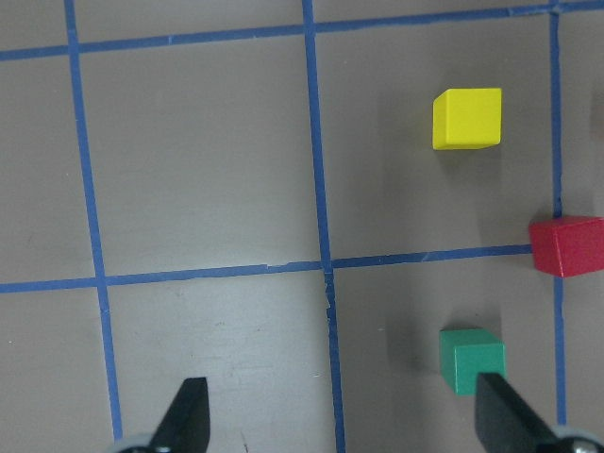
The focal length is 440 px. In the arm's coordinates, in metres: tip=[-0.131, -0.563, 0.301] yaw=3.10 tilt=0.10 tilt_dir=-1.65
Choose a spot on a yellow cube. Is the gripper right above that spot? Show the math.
Yellow cube: pixel (466, 118)
Spot straight below the gripper: (318, 278)
Offset right in the picture ≈ 0.137 m
Offset up in the picture ≈ 0.152 m
Picture right, in the arm's axes = (cos(yaw), sin(yaw)) = (cos(3.10), sin(3.10)) = (-0.999, 0.042)
Picture up, in the arm's axes = (-sin(yaw), cos(yaw)) = (-0.042, -0.999)
Move = offset right × picture right + offset up × picture up = 0.137 × (-0.999, 0.042) + 0.152 × (-0.042, -0.999) = (-0.143, -0.146) m
Goal = tip + move = (-0.131, -0.563) + (-0.143, -0.146) = (-0.274, -0.709) m
Distance to move = √((-0.143)² + (-0.146)²) = 0.204 m
Lined up (within 0.02 m)? 0.204 ≥ 0.02, so no
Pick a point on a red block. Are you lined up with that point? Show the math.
Red block: pixel (567, 243)
Spot straight below the gripper: (318, 278)
Offset right in the picture ≈ 0.231 m
Offset up in the picture ≈ 0.036 m
Picture right, in the arm's axes = (cos(yaw), sin(yaw)) = (cos(3.10), sin(3.10)) = (-0.999, 0.042)
Picture up, in the arm's axes = (-sin(yaw), cos(yaw)) = (-0.042, -0.999)
Move = offset right × picture right + offset up × picture up = 0.231 × (-0.999, 0.042) + 0.036 × (-0.042, -0.999) = (-0.232, -0.026) m
Goal = tip + move = (-0.131, -0.563) + (-0.232, -0.026) = (-0.363, -0.589) m
Distance to move = √((-0.232)² + (-0.026)²) = 0.233 m
Lined up (within 0.02 m)? 0.233 ≥ 0.02, so no
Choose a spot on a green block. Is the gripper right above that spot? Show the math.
Green block: pixel (470, 351)
Spot straight below the gripper: (318, 278)
Offset right in the picture ≈ 0.141 m
Offset up in the picture ≈ -0.065 m
Picture right, in the arm's axes = (cos(yaw), sin(yaw)) = (cos(3.10), sin(3.10)) = (-0.999, 0.042)
Picture up, in the arm's axes = (-sin(yaw), cos(yaw)) = (-0.042, -0.999)
Move = offset right × picture right + offset up × picture up = 0.141 × (-0.999, 0.042) + (-0.065) × (-0.042, -0.999) = (-0.138, 0.071) m
Goal = tip + move = (-0.131, -0.563) + (-0.138, 0.071) = (-0.269, -0.492) m
Distance to move = √((-0.138)² + 0.071²) = 0.155 m
Lined up (within 0.02 m)? 0.155 ≥ 0.02, so no
